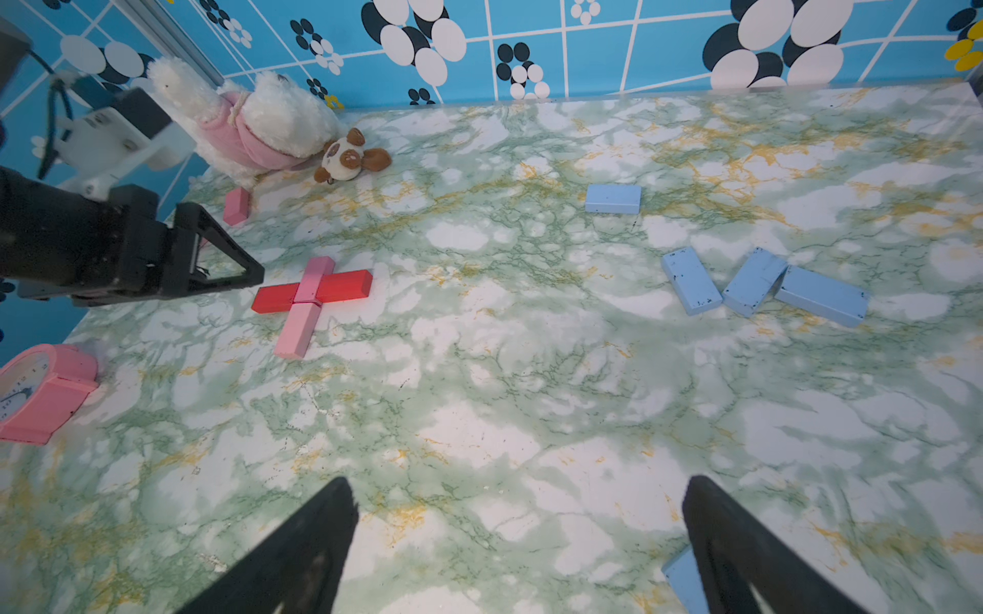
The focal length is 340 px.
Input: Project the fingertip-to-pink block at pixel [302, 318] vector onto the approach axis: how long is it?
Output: 28.2cm.
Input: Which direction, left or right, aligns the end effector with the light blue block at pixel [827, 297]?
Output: Right.
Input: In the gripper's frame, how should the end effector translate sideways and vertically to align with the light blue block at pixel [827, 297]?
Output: Right: 26.9cm / down: 4.2cm.
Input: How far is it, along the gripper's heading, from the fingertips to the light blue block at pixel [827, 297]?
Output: 20.4cm.
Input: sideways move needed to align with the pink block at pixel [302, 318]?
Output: Left: 24.5cm.
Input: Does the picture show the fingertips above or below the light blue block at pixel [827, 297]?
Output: Below.
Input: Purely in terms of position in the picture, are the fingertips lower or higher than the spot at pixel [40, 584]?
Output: Higher.
